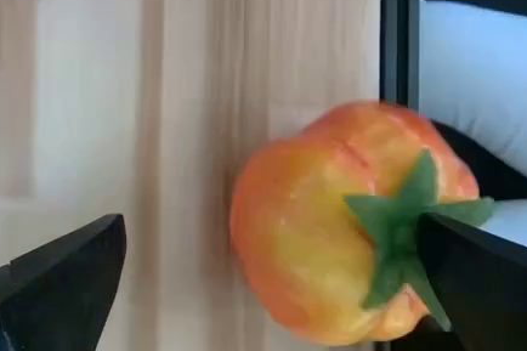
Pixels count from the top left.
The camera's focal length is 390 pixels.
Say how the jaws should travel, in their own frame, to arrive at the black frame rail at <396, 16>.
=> right 6.1 cm; up 5.8 cm; forward 9.0 cm
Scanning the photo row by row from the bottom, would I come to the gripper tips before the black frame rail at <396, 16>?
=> yes
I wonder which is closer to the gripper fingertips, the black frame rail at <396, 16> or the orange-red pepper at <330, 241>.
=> the orange-red pepper
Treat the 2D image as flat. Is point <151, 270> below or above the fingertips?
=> below
